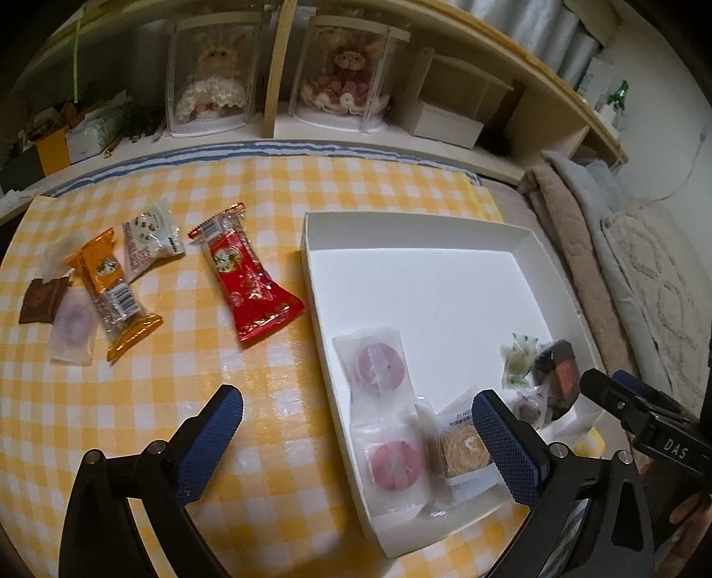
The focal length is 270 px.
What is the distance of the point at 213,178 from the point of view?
26.8 cm

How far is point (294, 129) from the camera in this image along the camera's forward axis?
0.37 m

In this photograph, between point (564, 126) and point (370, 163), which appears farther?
point (564, 126)

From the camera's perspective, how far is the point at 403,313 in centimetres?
25.8

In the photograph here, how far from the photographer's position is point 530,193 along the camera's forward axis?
508mm

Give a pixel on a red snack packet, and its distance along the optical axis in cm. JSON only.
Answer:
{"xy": [242, 280], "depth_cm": 21.3}

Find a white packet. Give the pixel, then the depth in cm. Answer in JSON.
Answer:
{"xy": [149, 238], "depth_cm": 20.5}

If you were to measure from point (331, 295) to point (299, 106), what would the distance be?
34.9cm

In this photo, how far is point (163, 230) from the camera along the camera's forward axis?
216mm

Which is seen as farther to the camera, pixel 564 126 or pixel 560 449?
pixel 564 126

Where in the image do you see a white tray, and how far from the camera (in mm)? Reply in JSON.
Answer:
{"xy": [427, 240], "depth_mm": 287}

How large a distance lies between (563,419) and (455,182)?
358 millimetres

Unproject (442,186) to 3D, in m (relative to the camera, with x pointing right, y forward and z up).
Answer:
(0.124, 0.365, 0.175)

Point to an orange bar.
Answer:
(111, 294)

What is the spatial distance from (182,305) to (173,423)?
9.6 centimetres

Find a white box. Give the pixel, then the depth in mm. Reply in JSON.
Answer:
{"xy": [447, 125], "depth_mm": 440}

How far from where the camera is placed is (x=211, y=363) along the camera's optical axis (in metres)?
0.19

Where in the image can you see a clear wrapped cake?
(73, 325)

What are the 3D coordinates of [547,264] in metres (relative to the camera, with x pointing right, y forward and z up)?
(0.250, 0.306, 0.057)

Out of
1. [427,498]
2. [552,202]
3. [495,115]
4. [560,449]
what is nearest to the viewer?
[560,449]

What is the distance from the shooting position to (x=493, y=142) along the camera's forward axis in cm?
61.8

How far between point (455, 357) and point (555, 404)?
0.13m

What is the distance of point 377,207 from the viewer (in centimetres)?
31.4
